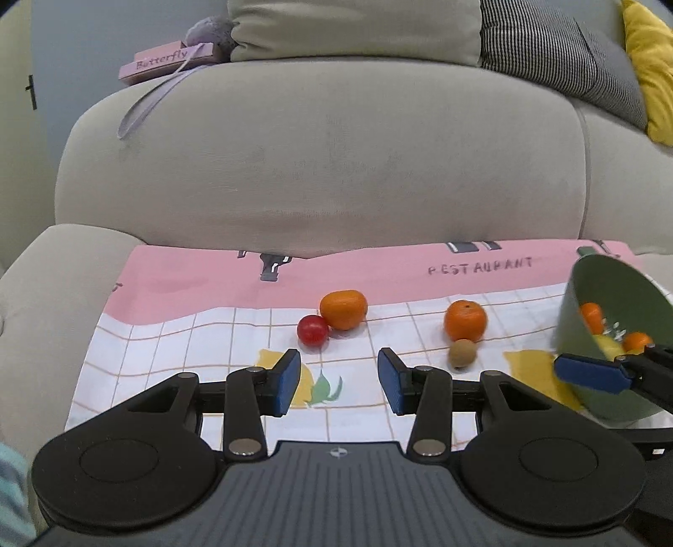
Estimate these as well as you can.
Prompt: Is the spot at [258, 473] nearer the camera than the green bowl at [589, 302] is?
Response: yes

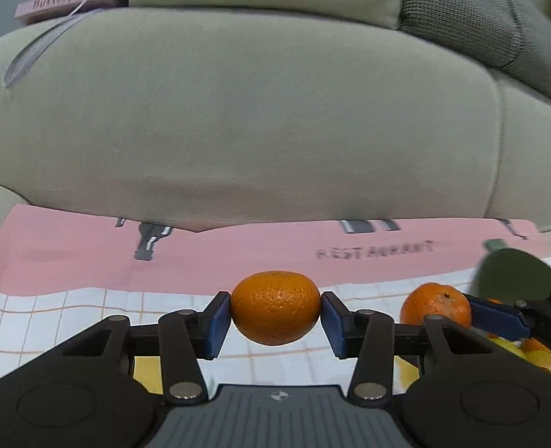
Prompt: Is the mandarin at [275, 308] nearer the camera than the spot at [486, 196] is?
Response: yes

